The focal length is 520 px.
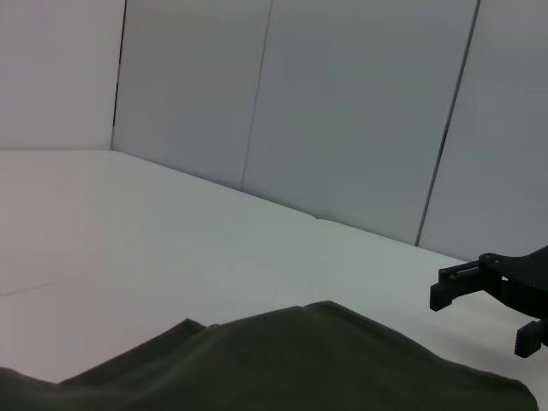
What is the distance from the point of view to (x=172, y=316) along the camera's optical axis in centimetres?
48.7

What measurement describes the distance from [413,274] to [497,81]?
0.33 meters

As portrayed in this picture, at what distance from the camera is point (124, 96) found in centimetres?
123.2

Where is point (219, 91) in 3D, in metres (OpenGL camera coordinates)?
(-0.101, 0.247, -1.096)

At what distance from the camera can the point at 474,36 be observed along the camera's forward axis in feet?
2.67

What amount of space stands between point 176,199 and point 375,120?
0.38 meters

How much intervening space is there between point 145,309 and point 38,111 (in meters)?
0.77

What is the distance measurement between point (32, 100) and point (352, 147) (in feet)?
2.17

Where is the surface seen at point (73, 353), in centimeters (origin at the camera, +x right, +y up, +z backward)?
(-14.8, -11.0, -40.0)

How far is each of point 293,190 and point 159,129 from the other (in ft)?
1.22

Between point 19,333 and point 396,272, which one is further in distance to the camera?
point 396,272

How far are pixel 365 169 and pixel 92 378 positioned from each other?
666 mm

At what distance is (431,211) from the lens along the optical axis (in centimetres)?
88.0

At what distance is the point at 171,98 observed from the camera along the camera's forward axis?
3.827 ft

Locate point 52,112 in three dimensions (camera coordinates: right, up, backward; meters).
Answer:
(-0.460, 0.207, -1.125)

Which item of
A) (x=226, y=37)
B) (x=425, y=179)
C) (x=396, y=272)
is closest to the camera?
(x=396, y=272)

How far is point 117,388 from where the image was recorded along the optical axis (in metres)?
0.36

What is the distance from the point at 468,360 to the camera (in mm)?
501

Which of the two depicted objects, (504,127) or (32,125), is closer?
(504,127)

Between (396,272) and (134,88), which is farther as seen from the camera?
(134,88)

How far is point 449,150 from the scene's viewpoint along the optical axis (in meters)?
0.85

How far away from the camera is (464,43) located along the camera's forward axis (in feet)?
2.70

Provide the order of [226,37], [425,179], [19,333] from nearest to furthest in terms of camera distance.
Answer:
[19,333] < [425,179] < [226,37]
